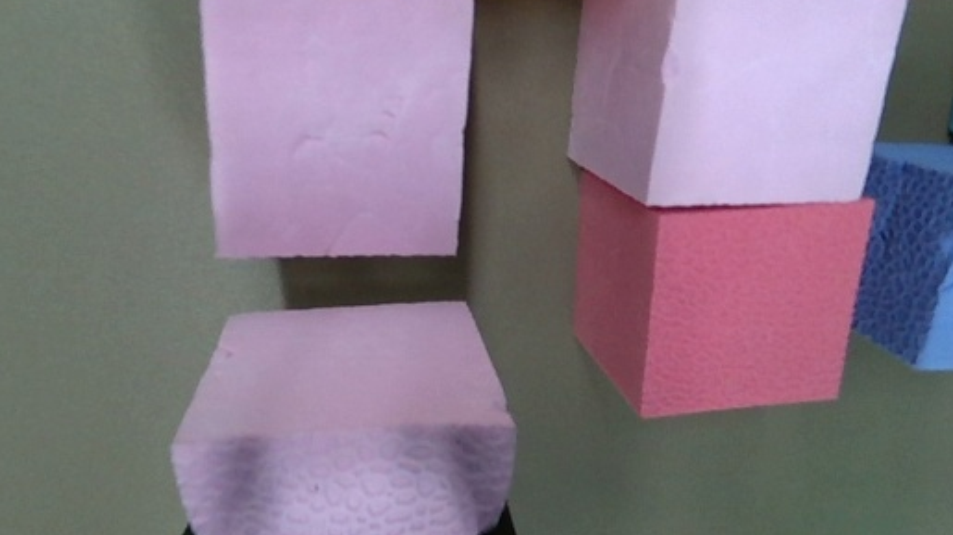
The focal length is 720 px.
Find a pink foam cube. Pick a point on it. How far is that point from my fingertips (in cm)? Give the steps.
Where the fingertips would meet: pixel (357, 510), depth ≈ 16.4 cm
Pink foam cube: pixel (335, 74), depth ≈ 15.7 cm
Ahead = object depth − fingertip depth = 15.7 − 16.4 = -0.7 cm
Right of the fingertips ≈ -0.4 cm
Down from the fingertips ≈ -9.8 cm
Total distance = √(ahead² + right² + down²) = √((-0.7)² + (-0.4)² + (-9.8)²) = 9.8 cm
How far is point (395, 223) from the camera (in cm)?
17.0
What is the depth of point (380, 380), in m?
0.142
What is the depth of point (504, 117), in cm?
22.8
